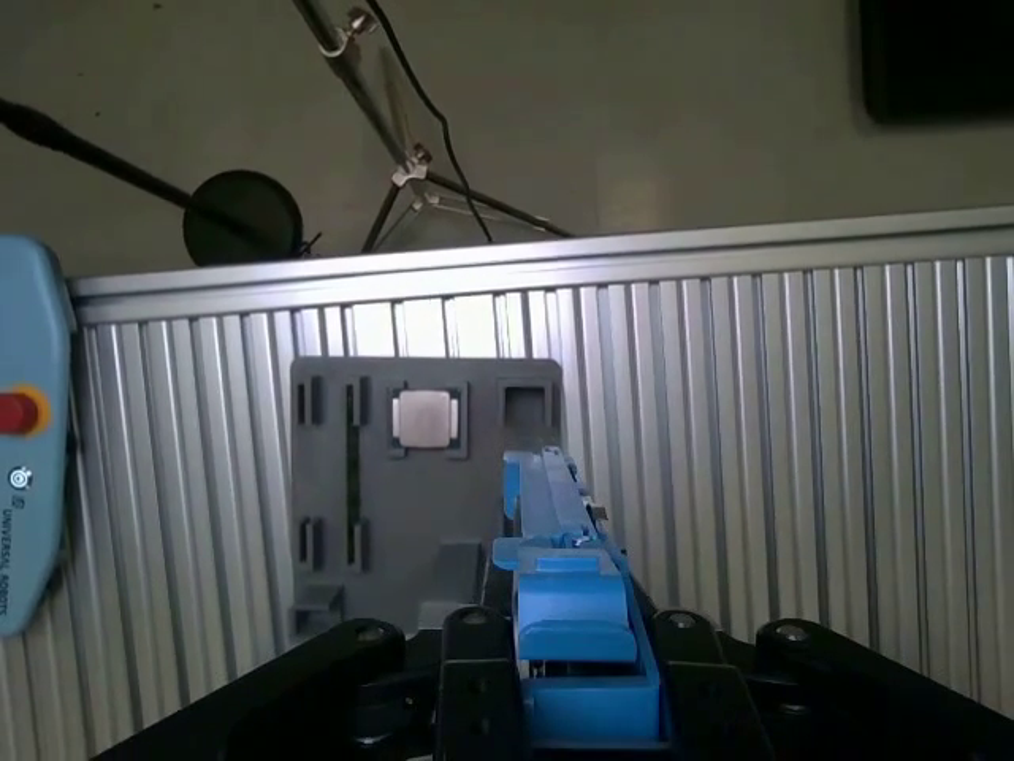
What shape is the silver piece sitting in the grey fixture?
It is roughly square with rounded corners.
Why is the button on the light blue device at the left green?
It's not green; it's red.
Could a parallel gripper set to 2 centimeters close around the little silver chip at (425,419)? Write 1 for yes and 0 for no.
0
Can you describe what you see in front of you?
My black gripper is holding a blue plastic part above a ridged metal table. A grey fixture with slots and a square silver piece lies on the table, with a light blue Universal Robots device at the left edge. Beyond the table, stand legs and a round black base rest on the floor.
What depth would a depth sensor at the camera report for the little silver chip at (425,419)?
46.8 centimeters
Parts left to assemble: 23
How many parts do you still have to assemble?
23 parts
